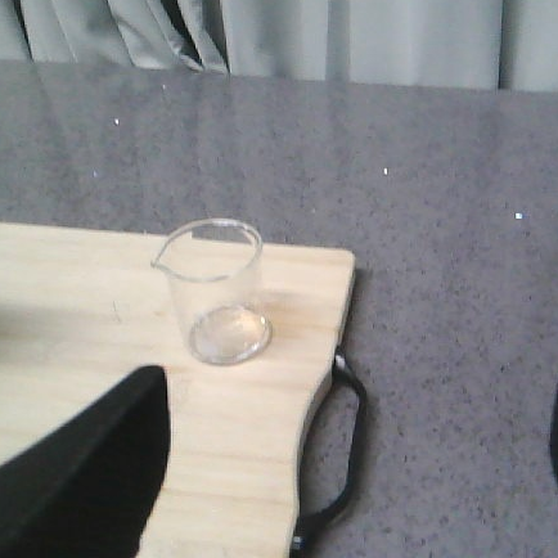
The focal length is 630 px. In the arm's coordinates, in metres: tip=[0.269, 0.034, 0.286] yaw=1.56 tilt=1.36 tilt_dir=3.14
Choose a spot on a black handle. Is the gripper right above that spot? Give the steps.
Black handle: at (310, 525)
Going straight down, the gripper lands: below the picture
Offset right in the picture ≈ -0.032 m
Offset up in the picture ≈ 0.071 m
Picture right, in the arm's axes = (cos(yaw), sin(yaw)) = (cos(1.56), sin(1.56)) = (0.011, 1.000)
Picture up, in the arm's axes = (-sin(yaw), cos(yaw)) = (-1.000, 0.011)
Move = offset right × picture right + offset up × picture up = -0.032 × (0.011, 1.000) + 0.071 × (-1.000, 0.011) = (-0.071, -0.031) m
Target = tip + move = (0.269, 0.034) + (-0.071, -0.031) = (0.198, 0.003) m
Length of the move = √((-0.071)² + (-0.031)²) = 0.077 m
Lined up (within 0.02 m)? 0.077 ≥ 0.02, so no
